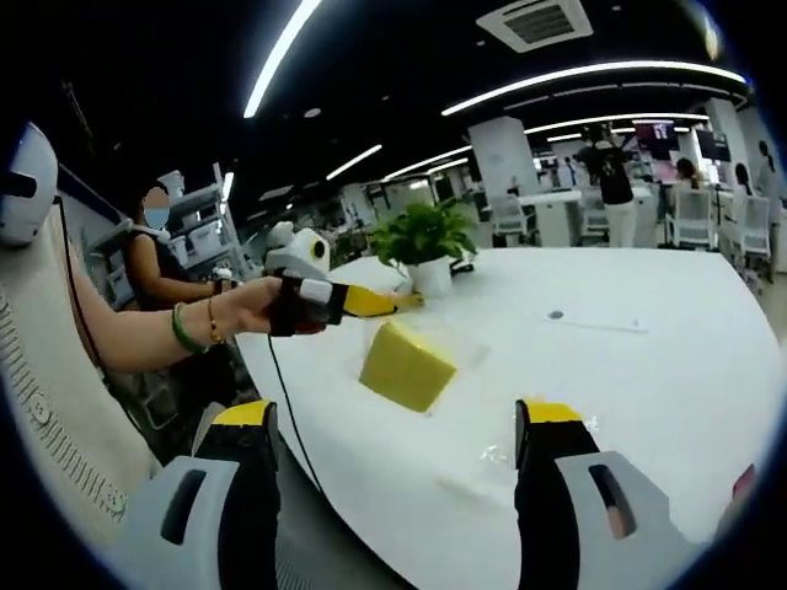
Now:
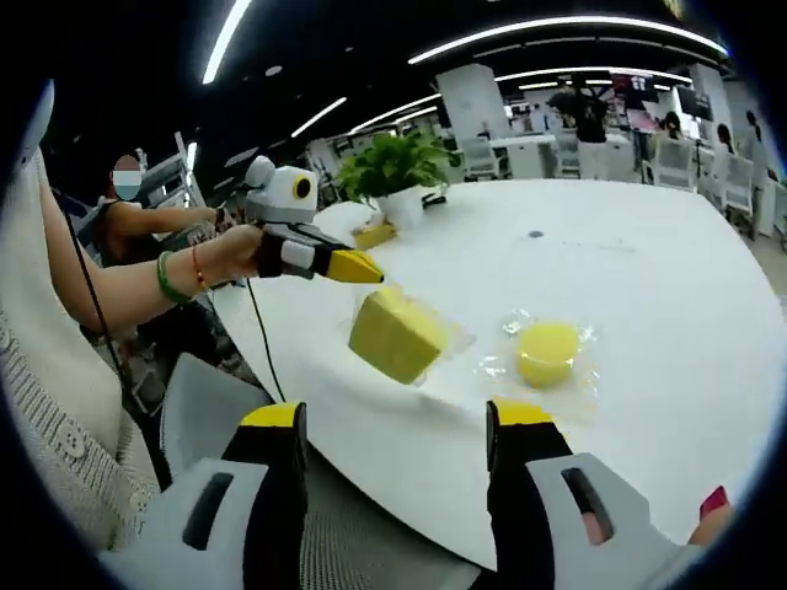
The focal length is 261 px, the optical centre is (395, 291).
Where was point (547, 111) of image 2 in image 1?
[574, 165]
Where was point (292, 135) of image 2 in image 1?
[326, 178]
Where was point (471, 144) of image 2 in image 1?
[500, 201]
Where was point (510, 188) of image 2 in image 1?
[536, 257]
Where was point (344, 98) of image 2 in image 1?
[379, 146]
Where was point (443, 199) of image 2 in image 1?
[470, 267]
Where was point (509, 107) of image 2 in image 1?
[538, 160]
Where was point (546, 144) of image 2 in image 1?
[573, 202]
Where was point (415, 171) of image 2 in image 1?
[445, 242]
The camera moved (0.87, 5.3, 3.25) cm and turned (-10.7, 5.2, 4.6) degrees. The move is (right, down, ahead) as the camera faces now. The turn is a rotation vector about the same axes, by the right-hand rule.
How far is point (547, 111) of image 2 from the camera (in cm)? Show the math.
Match in image 1: (574, 165)
Lens distortion: too large to triangulate
Estimated depth ≈ 370.4 cm
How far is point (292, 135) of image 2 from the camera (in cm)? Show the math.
Match in image 1: (326, 178)
Lens distortion: too large to triangulate
Estimated depth ≈ 455.8 cm
